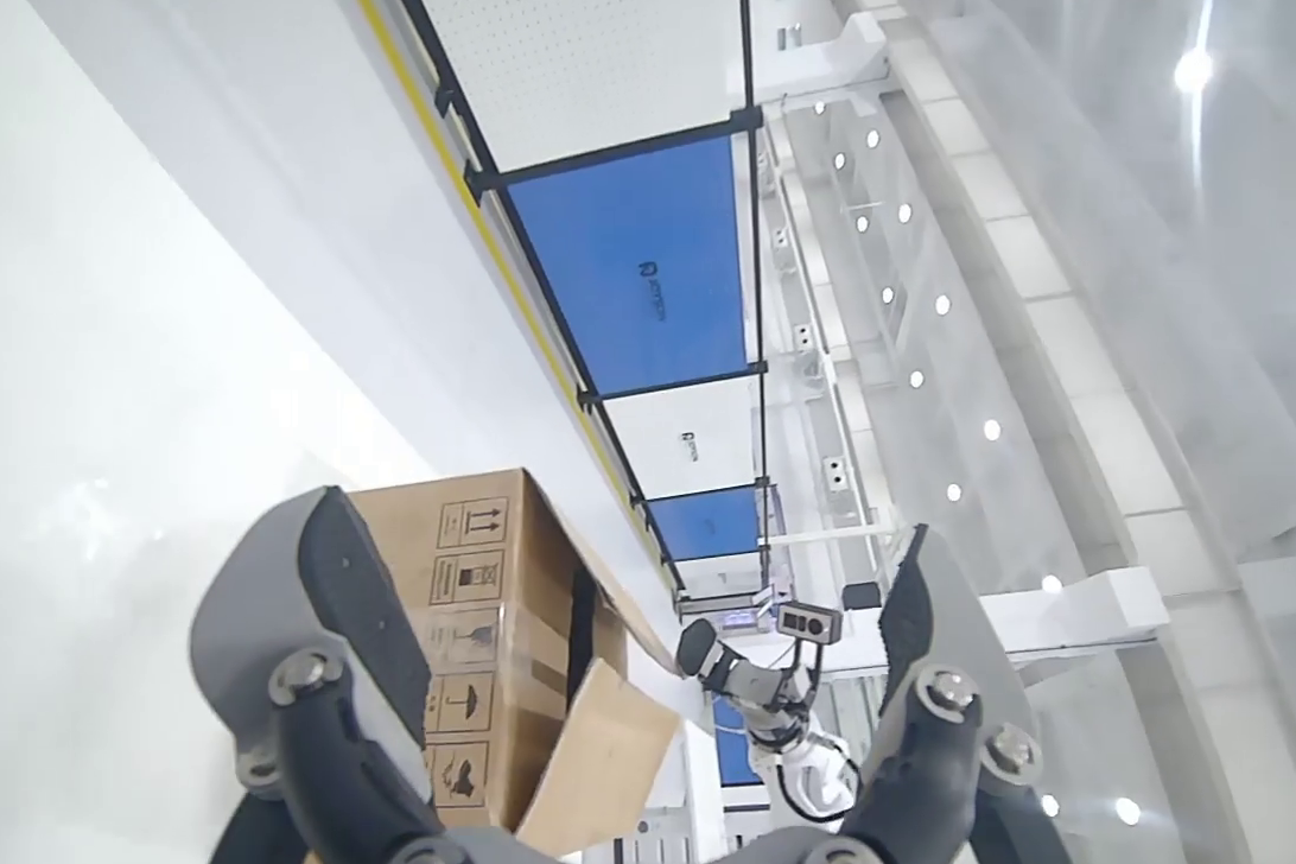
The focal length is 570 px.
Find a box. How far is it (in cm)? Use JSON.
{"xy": [516, 618], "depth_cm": 36.2}
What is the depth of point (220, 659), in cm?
7.1
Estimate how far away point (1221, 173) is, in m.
4.276
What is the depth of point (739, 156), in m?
2.229
